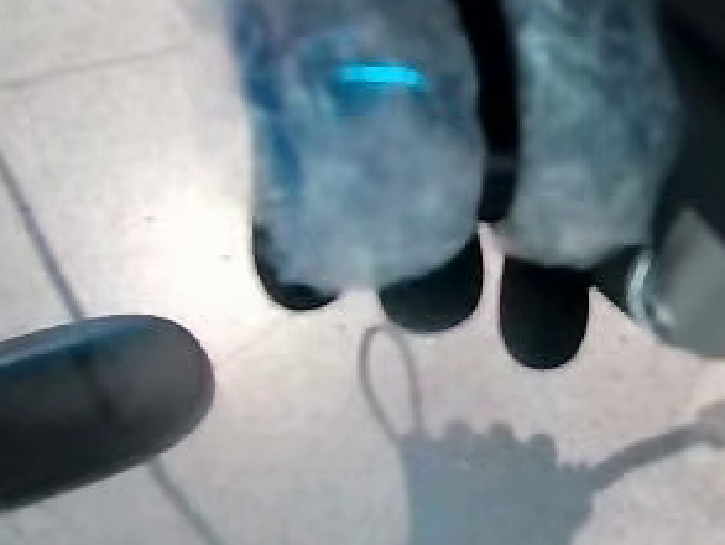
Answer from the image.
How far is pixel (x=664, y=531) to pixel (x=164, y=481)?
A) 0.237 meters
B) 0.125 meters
A) 0.237 meters
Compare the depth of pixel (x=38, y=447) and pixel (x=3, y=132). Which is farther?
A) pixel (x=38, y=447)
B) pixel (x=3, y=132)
B) pixel (x=3, y=132)
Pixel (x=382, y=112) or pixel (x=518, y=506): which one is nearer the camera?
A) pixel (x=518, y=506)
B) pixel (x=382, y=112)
B) pixel (x=382, y=112)
